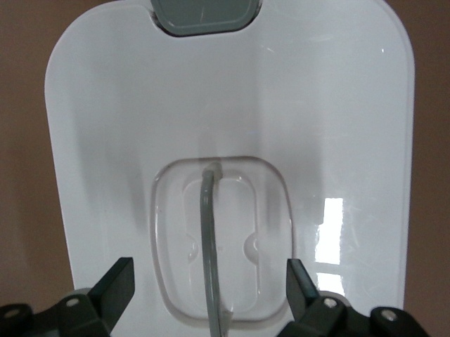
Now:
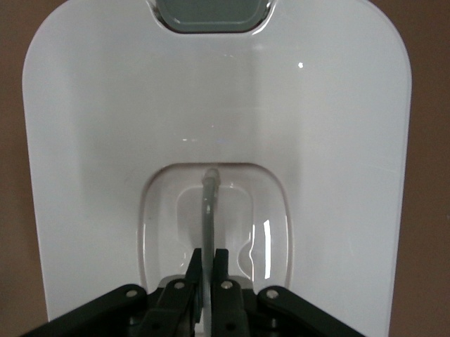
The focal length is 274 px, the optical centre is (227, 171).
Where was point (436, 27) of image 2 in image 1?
out of view
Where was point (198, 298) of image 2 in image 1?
on the gripper
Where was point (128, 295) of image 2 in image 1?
on the gripper
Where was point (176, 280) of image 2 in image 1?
on the gripper
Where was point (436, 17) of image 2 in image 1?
out of view
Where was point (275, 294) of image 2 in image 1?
on the gripper
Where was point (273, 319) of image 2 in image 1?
on the gripper
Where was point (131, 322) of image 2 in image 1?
on the gripper
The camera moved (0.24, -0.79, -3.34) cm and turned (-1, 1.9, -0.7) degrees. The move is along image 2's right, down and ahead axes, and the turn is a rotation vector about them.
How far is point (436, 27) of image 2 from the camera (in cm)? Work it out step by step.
Match in image 1: out of view, so can't triangulate
Estimated depth ≈ 30.6 cm
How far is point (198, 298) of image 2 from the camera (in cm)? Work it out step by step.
Match in image 1: it moves with the camera, so can't triangulate
Estimated depth ≈ 12.8 cm
